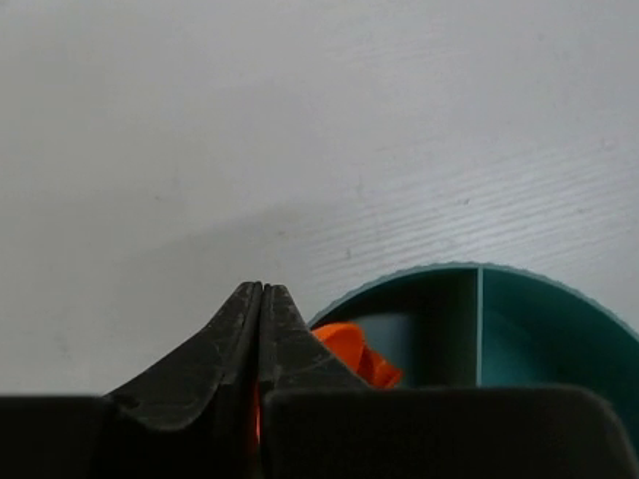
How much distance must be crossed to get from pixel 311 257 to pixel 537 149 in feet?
0.422

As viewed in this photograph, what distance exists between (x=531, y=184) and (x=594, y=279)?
55mm

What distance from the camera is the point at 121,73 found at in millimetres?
295

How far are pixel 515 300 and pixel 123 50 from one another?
231 mm

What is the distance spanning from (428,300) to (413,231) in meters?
0.042

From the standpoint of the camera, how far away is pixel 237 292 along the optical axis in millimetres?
135

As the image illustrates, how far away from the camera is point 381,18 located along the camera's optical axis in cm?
30.8

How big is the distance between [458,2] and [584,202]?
0.125 m

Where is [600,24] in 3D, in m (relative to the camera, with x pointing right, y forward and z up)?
(0.150, 0.313, 0.116)

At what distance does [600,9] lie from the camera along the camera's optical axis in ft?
1.033

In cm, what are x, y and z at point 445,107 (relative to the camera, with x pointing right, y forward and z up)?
(6.5, 30.0, 6.9)

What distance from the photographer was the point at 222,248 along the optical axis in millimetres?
280

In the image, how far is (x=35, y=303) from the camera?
0.885 ft

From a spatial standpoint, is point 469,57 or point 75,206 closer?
point 75,206

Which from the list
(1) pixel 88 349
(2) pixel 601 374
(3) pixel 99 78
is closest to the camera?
(2) pixel 601 374

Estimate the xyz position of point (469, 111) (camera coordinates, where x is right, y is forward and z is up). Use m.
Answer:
(0.077, 0.300, 0.066)

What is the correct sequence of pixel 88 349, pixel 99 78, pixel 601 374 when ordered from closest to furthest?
pixel 601 374 → pixel 88 349 → pixel 99 78

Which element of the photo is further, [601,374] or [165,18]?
[165,18]

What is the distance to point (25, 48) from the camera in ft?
0.970

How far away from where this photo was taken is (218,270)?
27.7cm

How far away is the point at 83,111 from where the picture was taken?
0.951ft

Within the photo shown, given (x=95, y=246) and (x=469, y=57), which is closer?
(x=95, y=246)

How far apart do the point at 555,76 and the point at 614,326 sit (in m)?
0.160
